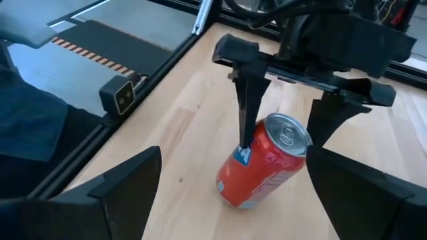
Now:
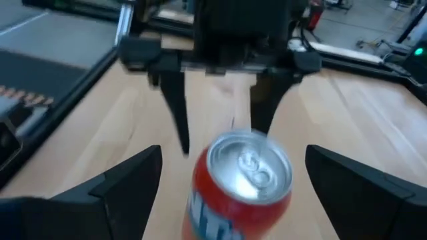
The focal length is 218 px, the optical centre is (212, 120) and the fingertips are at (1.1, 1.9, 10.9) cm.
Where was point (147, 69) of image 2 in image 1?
[234, 66]
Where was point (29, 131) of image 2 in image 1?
[136, 91]
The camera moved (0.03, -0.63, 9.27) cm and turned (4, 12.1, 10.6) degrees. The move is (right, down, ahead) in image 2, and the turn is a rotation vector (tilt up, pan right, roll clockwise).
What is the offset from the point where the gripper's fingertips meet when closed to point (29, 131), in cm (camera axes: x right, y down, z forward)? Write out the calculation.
Match in image 1: (136, 91)
Lens distortion: small
Corrected for the turn = (136, 91) rotated by (-4, -12.1, -10.6) degrees = (77, 125)
Parallax in x = 77 - 29 = 48 px
Pixels from centre = 77 - 212 = -135 px
Depth = (focal length * move right - pixels from centre * move ahead) / parallax = (218 * 0.03 - (-135) * 9.27) / 48 = (6.54 - (-1251.45)) / 48 = 1257.99 / 48 = 26.2 cm
Right of the camera ~ -22.3 cm
Down from the camera ~ 1.4 cm
Offset = (right, down, depth) - fingertips = (-22.3, 1.4, 26.2) - (1.1, 1.9, 10.9) = (-23.4, -0.5, 15.3) cm
Would closing now pinch that exact spot? no
